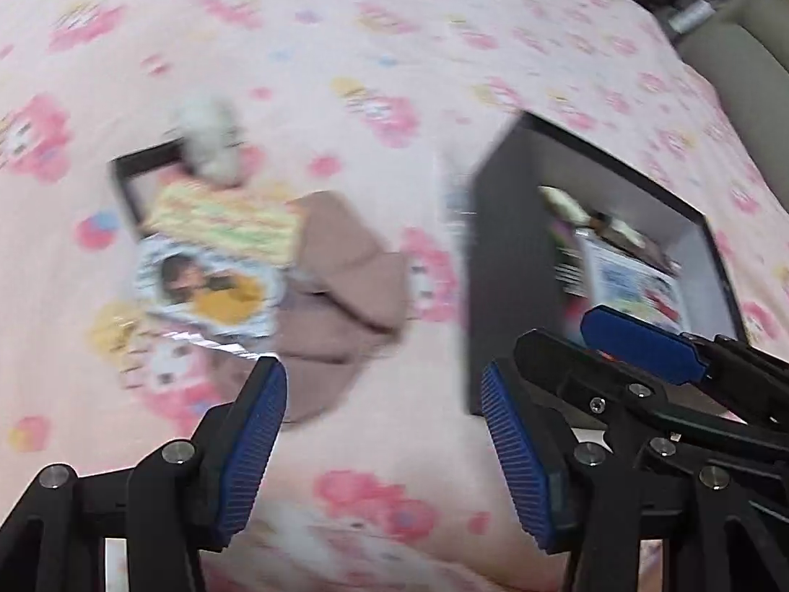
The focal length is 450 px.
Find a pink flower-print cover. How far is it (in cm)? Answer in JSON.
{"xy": [372, 52], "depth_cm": 50.1}
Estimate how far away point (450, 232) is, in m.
0.392
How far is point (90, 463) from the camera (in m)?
0.187
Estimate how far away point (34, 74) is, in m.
0.283
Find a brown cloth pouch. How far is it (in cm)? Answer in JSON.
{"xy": [344, 306], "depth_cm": 30.1}
